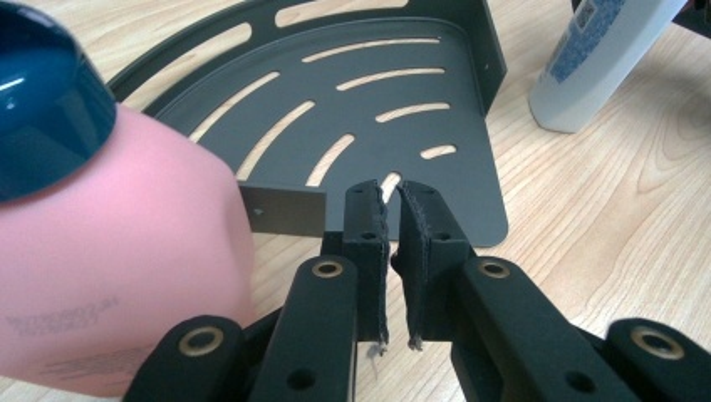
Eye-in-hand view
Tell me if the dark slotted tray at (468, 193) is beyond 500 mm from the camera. nope
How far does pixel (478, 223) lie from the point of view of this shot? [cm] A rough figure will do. It's roughly 20 cm from the lens.
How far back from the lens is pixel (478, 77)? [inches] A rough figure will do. About 11 in from the camera.
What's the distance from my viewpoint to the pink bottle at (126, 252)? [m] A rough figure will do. About 0.08 m.
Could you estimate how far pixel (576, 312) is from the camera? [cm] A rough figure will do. Pixel (576, 312) sits about 18 cm away.
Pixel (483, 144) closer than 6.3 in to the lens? nope
